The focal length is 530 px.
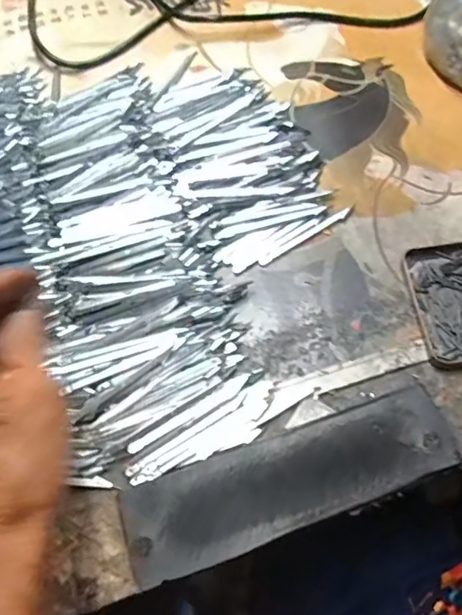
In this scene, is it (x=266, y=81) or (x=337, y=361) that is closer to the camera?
(x=337, y=361)

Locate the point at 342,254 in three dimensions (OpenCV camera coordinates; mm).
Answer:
(90, -42, 421)

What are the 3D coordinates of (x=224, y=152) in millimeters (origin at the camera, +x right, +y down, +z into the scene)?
(-6, -133, 452)

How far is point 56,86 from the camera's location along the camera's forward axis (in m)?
0.52

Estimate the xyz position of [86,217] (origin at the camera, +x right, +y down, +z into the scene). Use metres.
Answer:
(-0.111, -0.069, 0.407)

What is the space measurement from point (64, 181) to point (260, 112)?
0.18m

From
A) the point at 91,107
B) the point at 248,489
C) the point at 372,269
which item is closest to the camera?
the point at 248,489

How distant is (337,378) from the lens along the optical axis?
14.66 inches

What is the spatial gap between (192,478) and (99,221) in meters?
0.20

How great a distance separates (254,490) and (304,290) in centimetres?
15.5

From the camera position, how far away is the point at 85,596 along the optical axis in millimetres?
321

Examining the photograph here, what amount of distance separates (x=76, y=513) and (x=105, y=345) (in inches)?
4.32

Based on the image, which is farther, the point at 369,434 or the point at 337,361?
the point at 337,361

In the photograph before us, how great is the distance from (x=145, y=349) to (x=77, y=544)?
12.9 centimetres

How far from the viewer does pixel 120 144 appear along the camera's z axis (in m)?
0.44

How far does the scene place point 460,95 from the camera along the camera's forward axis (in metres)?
0.49

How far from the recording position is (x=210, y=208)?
429 mm

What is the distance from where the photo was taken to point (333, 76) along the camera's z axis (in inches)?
20.04

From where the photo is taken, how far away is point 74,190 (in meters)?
0.42

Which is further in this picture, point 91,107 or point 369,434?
point 91,107

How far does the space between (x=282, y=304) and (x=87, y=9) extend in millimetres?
433

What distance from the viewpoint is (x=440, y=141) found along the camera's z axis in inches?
18.29

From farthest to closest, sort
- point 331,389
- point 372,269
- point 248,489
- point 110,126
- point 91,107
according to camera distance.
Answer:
point 91,107 > point 110,126 > point 372,269 > point 331,389 > point 248,489
